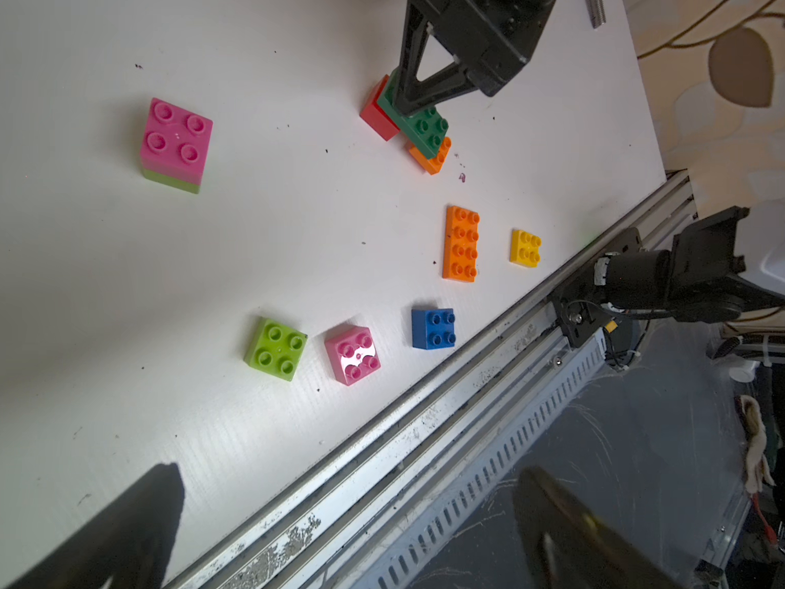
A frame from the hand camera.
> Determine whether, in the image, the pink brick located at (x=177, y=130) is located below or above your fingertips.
Above.
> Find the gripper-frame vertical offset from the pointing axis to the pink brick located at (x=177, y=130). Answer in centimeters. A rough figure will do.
8 centimeters up.
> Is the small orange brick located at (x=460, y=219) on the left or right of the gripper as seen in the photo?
Right.
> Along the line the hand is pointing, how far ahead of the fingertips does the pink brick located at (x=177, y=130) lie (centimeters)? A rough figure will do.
About 14 centimeters.
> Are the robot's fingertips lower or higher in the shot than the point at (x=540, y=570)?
Higher.
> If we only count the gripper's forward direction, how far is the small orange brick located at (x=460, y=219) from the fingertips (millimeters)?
About 245 millimeters.
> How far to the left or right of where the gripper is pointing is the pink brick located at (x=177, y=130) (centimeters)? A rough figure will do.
9 centimeters to the left.
